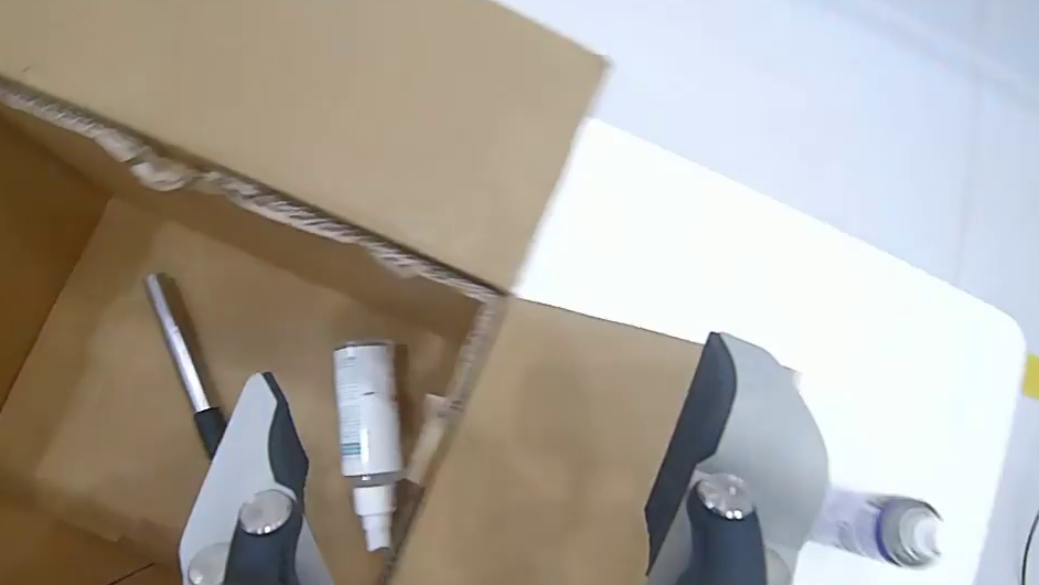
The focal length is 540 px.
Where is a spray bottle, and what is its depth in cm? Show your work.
Location: (365, 419)
Edges: (364, 344), (377, 551)
Size in the image = √((377 - 364)² + (551 - 344)²) = 207 px
Physical size ≈ 13.4 cm
Distance = focal length · physical size / size in the image = 540 · 13.4 / 207 = 35.0 cm
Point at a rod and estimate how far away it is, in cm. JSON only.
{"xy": [182, 359], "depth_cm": 35.8}
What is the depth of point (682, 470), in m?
0.092
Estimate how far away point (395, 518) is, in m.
0.350
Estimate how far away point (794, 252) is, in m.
0.436
